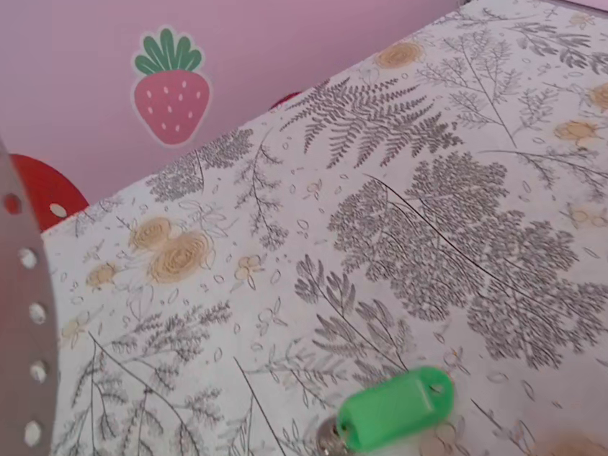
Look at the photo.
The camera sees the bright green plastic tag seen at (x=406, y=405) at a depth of 19.5 cm.
